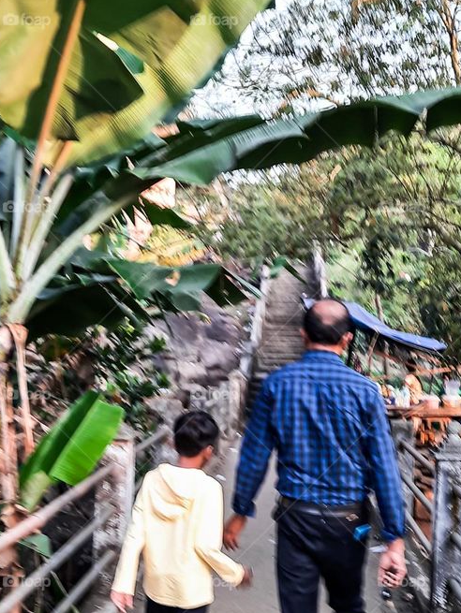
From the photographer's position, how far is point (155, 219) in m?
5.85

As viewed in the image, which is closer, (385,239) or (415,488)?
(415,488)

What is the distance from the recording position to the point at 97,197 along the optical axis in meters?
5.06

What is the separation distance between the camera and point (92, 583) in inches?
250

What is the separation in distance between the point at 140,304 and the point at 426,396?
14468 millimetres

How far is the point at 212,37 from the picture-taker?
178 inches

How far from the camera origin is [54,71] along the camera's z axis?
4.08 metres

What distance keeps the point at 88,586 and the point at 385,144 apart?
619cm

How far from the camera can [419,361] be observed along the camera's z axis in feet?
73.1

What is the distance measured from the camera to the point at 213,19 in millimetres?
4399

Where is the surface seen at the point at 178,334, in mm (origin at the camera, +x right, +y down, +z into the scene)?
(-891, 483, 15775)

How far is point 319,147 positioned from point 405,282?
6.61 meters

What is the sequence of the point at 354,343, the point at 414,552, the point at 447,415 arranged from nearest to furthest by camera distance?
1. the point at 414,552
2. the point at 447,415
3. the point at 354,343

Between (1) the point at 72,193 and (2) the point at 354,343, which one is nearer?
(1) the point at 72,193

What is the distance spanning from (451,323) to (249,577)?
20.5 feet

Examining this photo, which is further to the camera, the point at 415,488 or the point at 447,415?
the point at 447,415

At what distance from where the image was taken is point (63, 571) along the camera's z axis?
7.04m

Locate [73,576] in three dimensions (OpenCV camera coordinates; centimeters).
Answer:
(-122, 210, 709)

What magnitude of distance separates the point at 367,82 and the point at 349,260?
1780cm

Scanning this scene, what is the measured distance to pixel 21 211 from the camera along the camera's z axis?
4698 millimetres

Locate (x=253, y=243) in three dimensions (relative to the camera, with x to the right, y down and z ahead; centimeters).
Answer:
(33, -91, 1363)

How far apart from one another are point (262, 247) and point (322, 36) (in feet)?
11.1

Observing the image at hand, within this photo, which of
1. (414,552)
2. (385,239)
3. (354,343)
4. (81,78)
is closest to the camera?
(81,78)
